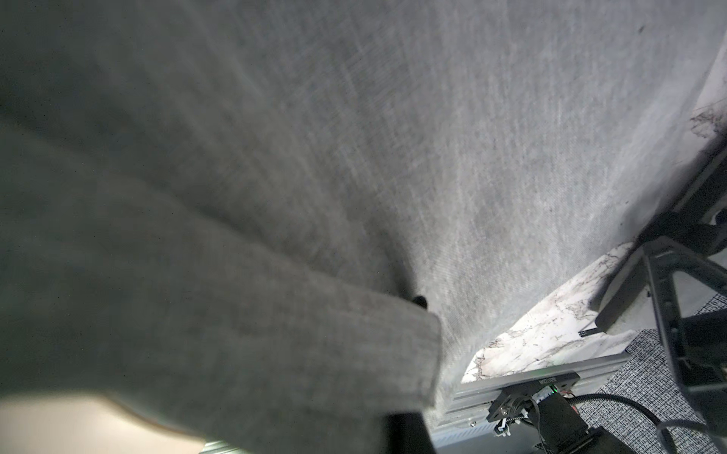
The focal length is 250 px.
Operator: If you stretched a string from pixel (588, 344) straight to pixel (560, 96), how long would it be? Report lengths in metres.
Robot: 0.485 m
Operator: What's the depth of pixel (415, 78) in this frame? Report lengths in metres.
Robot: 0.075 m
Operator: Estimate the camera's range to pixel (588, 344). Report lengths in metres.
Robot: 0.414 m
Operator: Pixel (560, 96): less than 0.23 m from camera? Reply YES or NO.
Robot: YES
Operator: What's the distance from my viewpoint to pixel (582, 90)? Report lengths in metres.
Robot: 0.096 m
